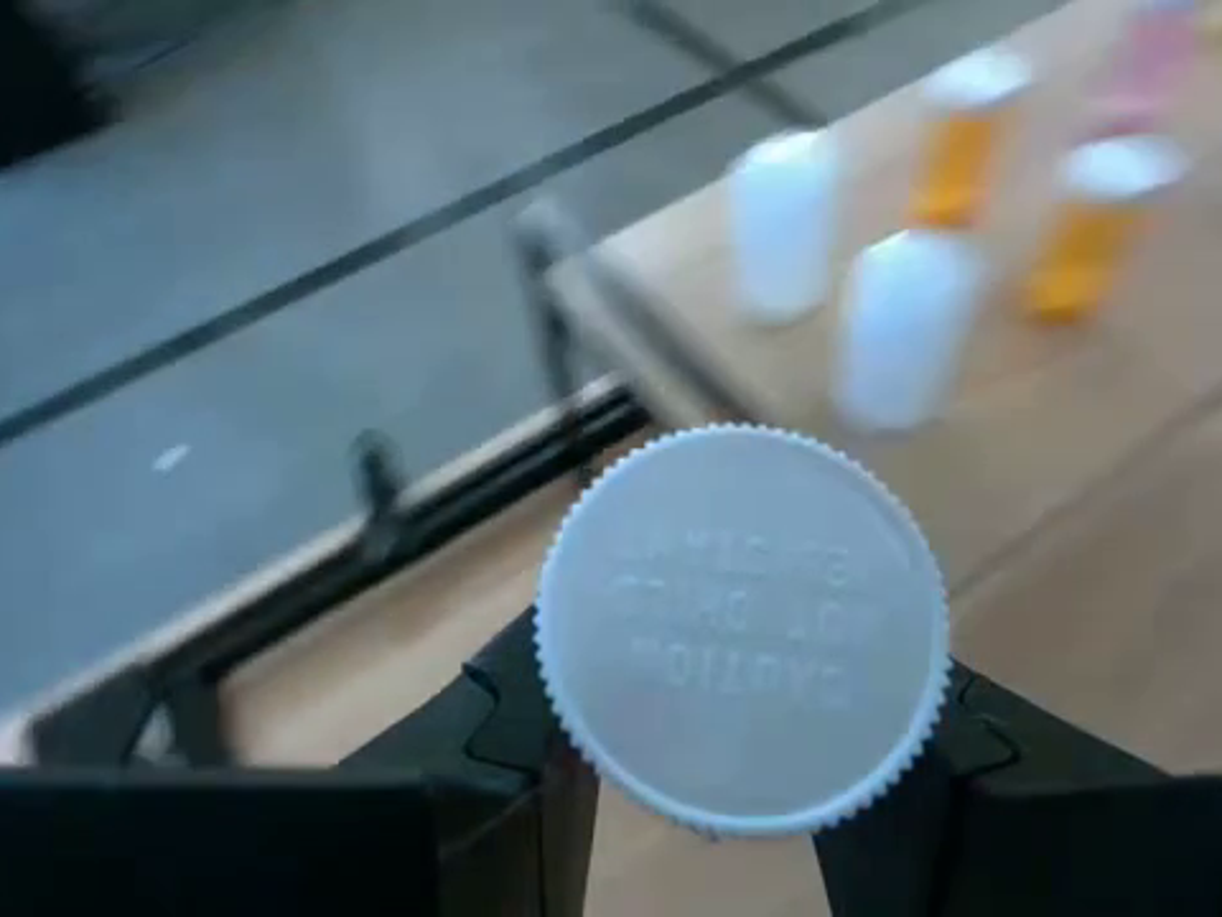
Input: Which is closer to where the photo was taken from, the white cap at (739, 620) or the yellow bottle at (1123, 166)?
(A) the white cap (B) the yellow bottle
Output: A
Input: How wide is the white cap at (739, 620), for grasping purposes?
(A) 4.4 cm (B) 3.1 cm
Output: B
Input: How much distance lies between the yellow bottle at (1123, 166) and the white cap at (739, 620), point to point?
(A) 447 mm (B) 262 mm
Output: B
